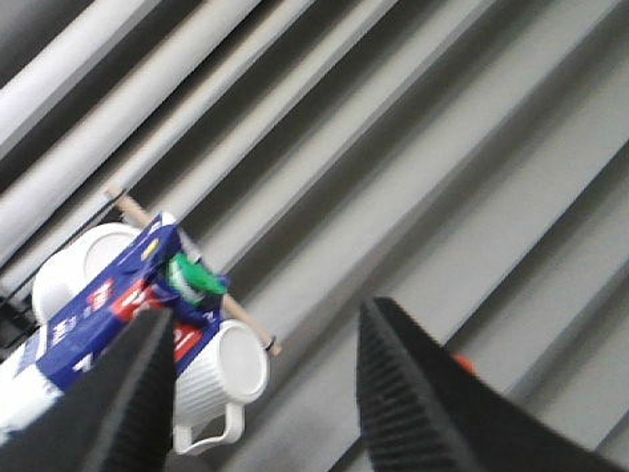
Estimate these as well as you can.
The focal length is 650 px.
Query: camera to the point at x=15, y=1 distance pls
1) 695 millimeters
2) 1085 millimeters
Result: 1) 695 millimeters
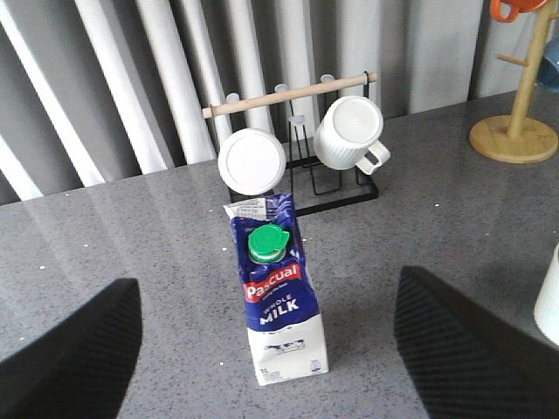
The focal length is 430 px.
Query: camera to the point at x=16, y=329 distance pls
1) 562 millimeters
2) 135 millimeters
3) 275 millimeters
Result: 1) 562 millimeters
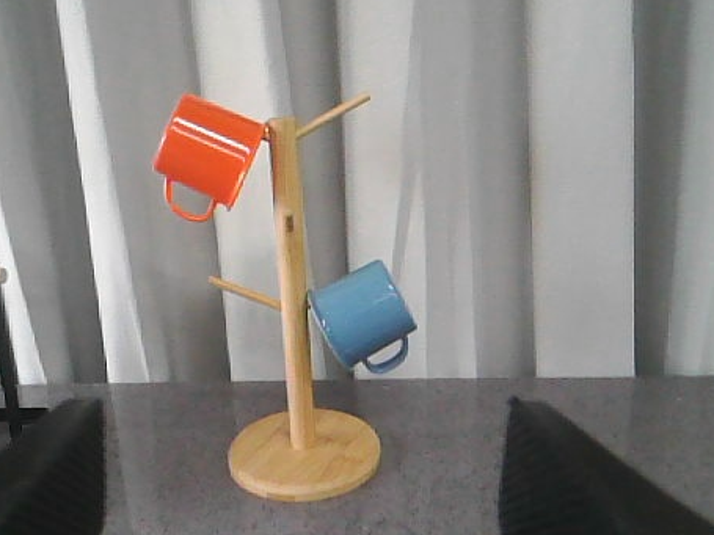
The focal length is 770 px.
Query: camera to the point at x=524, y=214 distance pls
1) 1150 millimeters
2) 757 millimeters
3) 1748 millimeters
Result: 2) 757 millimeters
